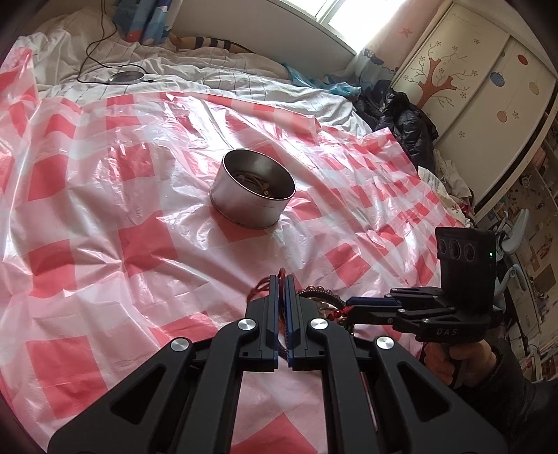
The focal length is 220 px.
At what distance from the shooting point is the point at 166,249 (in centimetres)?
18.3

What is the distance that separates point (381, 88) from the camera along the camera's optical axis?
3.613 feet

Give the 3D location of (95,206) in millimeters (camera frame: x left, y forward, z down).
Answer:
(181, 156, -21)

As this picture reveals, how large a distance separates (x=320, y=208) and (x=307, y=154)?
0.598 ft

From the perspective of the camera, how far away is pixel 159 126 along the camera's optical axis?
26.9 cm

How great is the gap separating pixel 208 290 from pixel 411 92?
198.9 cm

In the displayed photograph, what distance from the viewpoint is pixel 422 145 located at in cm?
81.7

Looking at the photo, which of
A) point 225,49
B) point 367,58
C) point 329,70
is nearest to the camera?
point 225,49

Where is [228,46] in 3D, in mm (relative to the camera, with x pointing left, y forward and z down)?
(232, 740, -870)

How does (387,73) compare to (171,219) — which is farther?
(387,73)

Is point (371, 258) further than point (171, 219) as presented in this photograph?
Yes

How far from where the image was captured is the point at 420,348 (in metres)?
0.197

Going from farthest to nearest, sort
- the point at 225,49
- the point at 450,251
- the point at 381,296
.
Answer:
the point at 225,49, the point at 381,296, the point at 450,251

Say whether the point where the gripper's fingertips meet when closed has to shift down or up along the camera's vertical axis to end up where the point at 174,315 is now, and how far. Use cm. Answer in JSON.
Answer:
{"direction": "down", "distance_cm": 3.7}

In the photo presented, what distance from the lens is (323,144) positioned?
582mm

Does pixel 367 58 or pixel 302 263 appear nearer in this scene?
pixel 302 263

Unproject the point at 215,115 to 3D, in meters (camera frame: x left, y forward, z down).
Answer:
(0.124, 0.380, -0.227)

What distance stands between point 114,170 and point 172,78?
438 mm

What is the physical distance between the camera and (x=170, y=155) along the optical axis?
0.786 ft

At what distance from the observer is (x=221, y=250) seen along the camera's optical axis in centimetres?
21.1

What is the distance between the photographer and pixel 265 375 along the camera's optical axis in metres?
0.139

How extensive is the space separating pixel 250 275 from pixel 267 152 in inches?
9.41

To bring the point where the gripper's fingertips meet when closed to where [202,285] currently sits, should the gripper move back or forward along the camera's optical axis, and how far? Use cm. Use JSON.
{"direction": "forward", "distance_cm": 5.1}

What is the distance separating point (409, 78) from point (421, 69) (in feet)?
0.503

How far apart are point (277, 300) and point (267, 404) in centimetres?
9.7

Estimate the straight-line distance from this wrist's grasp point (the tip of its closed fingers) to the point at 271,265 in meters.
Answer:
0.100

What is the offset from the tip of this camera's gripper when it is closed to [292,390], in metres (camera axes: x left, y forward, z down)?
(-0.012, 0.007, 0.097)
